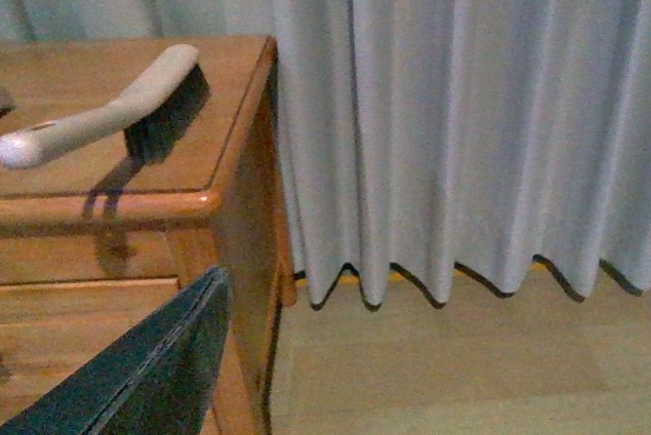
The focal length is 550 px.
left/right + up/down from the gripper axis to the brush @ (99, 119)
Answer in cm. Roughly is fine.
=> 24 centimetres left, then 10 centimetres down.
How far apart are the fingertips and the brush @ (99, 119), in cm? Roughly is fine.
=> 39 centimetres.
